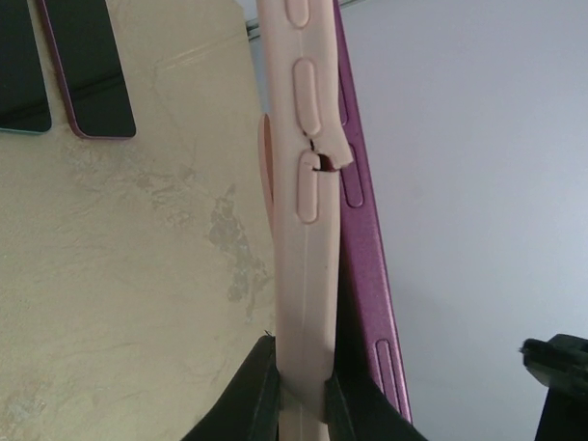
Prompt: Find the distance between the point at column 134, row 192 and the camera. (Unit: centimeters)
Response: 37.7 cm

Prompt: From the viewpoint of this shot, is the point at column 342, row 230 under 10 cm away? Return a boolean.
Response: True

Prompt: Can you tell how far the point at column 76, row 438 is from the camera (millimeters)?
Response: 280 mm

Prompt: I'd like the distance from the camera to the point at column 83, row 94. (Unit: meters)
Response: 0.331 m

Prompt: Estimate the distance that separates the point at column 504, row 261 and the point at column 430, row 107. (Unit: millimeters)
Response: 303 mm

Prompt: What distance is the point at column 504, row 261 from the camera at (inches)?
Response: 25.8 in

